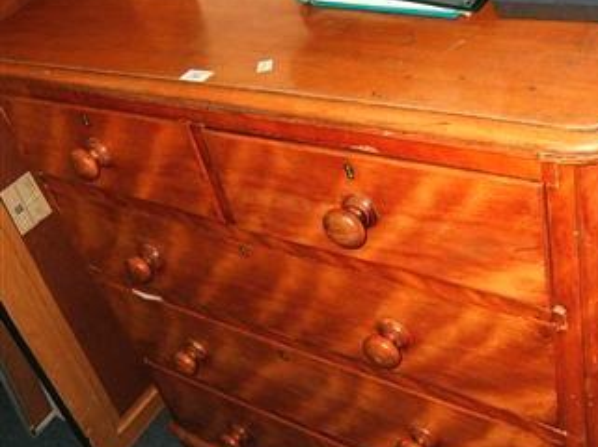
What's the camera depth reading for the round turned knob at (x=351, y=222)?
1.60 m
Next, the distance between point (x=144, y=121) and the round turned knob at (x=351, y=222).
0.38 m
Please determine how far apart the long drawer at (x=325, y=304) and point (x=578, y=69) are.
0.57 m
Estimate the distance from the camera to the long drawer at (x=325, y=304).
1.82 m
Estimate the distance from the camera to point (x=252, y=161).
1.69 m
